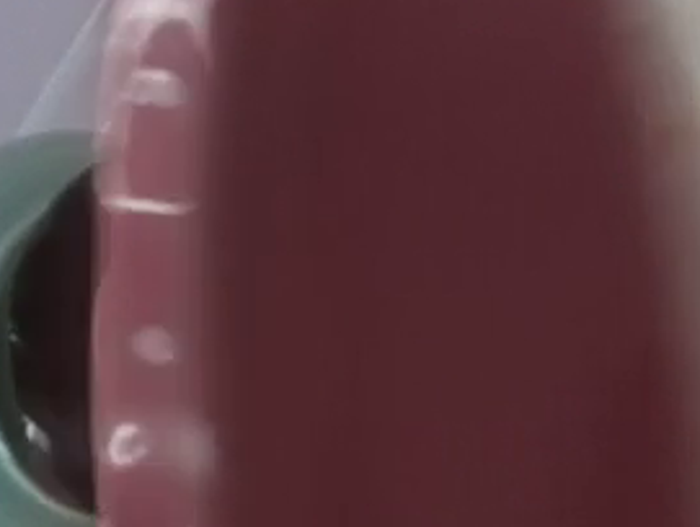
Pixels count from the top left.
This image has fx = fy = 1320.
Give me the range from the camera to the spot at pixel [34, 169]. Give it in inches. 20.5in
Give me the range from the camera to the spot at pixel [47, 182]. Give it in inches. 20.1in
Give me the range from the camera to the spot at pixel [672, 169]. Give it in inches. 14.2in
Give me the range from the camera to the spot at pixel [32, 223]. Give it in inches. 19.7in
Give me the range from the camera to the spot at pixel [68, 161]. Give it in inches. 20.4in
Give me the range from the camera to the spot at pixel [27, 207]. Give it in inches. 19.9in
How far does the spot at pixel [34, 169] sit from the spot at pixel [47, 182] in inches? 0.5in
